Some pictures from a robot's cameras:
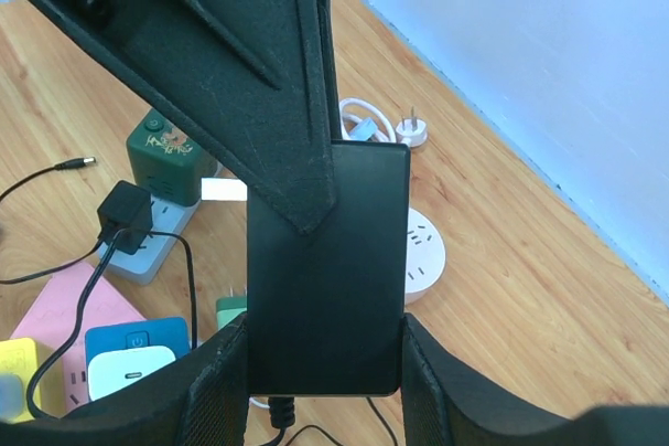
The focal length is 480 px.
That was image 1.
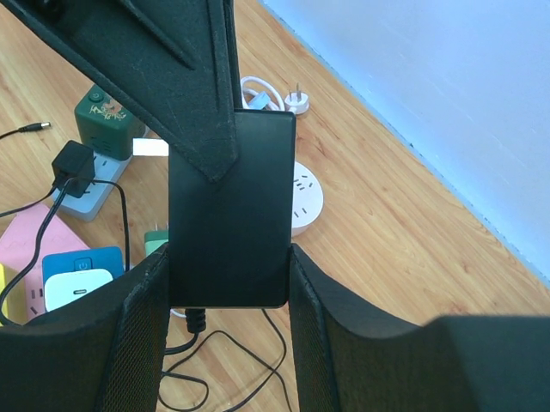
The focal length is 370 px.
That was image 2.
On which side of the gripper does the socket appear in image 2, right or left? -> Left
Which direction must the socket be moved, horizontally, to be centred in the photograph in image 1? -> Right
